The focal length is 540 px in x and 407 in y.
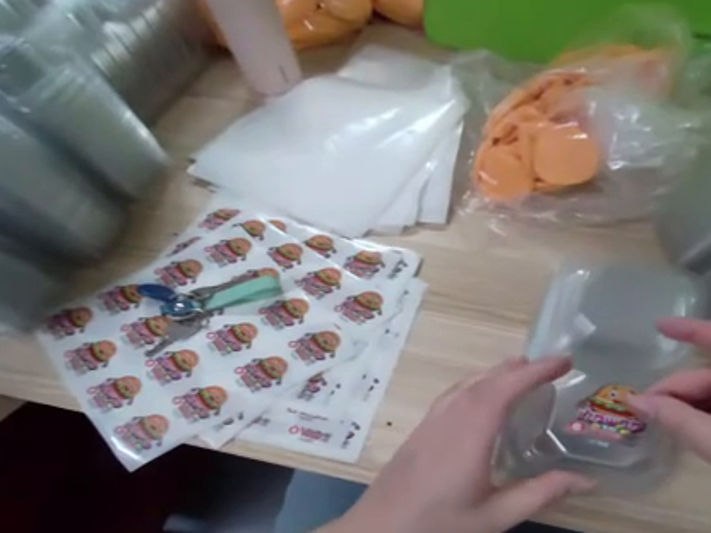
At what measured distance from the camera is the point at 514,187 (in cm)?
46.0

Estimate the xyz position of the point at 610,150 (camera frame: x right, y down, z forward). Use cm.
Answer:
(19.3, -11.4, 40.1)

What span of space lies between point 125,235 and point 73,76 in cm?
15.9

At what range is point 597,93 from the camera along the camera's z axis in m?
0.40

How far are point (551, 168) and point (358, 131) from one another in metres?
0.19

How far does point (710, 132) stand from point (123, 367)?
0.53m

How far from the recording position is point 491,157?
1.542 feet

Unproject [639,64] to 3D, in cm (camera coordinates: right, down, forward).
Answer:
(21.0, -19.5, 40.0)

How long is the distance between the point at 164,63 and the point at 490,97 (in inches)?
12.46

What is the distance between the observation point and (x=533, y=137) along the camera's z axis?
1.426 ft

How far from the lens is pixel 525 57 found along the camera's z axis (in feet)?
1.82

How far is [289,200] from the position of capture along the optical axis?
1.689 feet

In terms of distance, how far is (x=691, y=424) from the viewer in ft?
0.65

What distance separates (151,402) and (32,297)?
0.503 feet

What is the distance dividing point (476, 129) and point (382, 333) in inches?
10.40

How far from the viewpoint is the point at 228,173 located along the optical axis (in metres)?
0.55

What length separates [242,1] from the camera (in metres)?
0.52

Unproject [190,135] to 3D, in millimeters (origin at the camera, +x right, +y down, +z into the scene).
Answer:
(-158, -168, 596)
